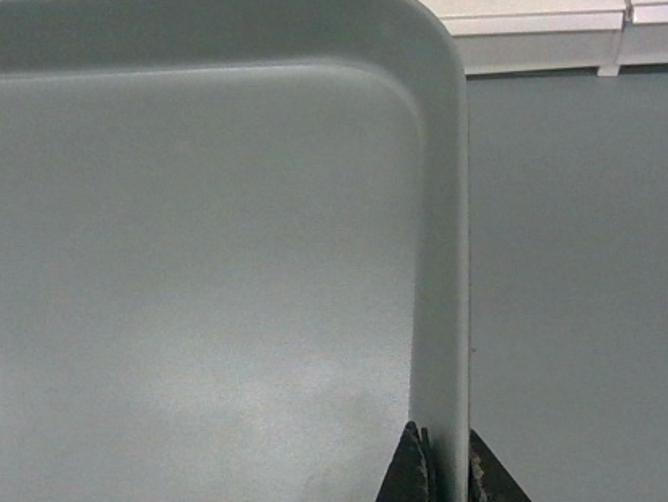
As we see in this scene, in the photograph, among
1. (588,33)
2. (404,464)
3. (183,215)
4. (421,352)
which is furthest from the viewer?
(588,33)

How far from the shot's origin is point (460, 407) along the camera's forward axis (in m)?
0.087

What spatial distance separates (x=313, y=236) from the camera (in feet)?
0.404

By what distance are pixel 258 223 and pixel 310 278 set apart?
0.017 m

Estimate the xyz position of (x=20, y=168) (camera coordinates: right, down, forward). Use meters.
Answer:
(-0.069, -0.018, 0.148)

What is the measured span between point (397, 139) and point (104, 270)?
6.3 centimetres

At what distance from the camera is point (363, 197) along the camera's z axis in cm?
12.7

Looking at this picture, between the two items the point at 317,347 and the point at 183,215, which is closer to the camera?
the point at 317,347

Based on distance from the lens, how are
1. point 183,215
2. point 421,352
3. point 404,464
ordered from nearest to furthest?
1. point 404,464
2. point 421,352
3. point 183,215

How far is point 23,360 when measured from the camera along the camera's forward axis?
0.402 ft

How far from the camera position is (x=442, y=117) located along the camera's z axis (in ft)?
0.403

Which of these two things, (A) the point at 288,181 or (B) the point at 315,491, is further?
(A) the point at 288,181

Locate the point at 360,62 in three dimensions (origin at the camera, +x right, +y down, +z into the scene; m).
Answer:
(0.006, -0.041, 0.143)

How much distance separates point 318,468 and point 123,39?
0.339 feet

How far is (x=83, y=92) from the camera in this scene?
15.4 cm

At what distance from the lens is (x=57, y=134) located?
15.0 cm

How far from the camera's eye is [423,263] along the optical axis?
0.117 meters

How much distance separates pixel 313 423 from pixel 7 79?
0.382 ft

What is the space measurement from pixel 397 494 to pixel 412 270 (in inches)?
1.88

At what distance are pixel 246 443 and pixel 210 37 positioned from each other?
8.8 centimetres

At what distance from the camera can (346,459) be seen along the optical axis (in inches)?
3.90

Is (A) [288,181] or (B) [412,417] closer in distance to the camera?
(B) [412,417]

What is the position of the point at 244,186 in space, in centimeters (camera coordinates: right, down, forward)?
(-1.8, -1.3, 13.2)
